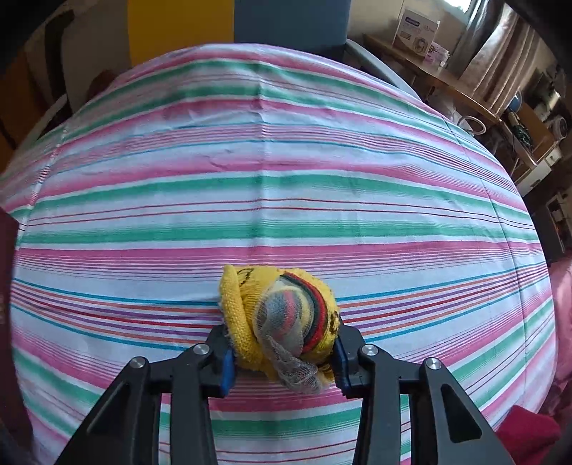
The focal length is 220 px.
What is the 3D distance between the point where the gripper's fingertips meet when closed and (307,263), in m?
0.04

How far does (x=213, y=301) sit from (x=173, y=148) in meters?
0.15

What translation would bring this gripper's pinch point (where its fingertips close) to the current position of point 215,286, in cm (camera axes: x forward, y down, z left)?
(0.5, -1.3, 4.6)

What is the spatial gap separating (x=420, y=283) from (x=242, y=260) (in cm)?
13.6

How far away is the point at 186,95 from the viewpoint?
19.0 cm

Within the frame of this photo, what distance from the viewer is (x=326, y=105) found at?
0.725 ft

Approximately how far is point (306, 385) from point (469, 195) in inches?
11.19

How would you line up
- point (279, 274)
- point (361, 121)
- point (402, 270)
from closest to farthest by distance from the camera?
point (279, 274) → point (402, 270) → point (361, 121)

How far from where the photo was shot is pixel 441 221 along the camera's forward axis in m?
0.17

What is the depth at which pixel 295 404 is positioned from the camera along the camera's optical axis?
0.11 meters

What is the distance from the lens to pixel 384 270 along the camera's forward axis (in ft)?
0.49

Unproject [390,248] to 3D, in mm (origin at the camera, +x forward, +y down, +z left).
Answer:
(157, -1, -82)

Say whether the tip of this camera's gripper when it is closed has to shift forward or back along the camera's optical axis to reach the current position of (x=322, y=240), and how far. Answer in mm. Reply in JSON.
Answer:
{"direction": "forward", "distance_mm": 25}

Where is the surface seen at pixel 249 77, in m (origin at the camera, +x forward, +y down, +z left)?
(0.199, -0.203, 0.041)

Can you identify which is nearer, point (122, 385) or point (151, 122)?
point (122, 385)

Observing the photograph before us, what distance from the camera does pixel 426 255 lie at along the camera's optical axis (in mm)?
157

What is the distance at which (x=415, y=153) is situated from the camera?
0.684ft

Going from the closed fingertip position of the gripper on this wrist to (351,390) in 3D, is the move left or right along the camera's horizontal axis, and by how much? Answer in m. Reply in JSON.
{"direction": "right", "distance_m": 0.023}

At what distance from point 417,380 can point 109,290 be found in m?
0.19

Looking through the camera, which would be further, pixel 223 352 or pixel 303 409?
pixel 303 409

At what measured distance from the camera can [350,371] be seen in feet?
0.23

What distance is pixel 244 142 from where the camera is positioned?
0.18 metres

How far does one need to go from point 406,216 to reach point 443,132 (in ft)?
0.77

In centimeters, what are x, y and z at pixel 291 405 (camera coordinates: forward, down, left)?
(10.8, 9.5, -0.4)

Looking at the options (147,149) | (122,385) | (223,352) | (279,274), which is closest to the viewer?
(122,385)

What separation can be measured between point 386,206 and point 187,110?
0.23 m
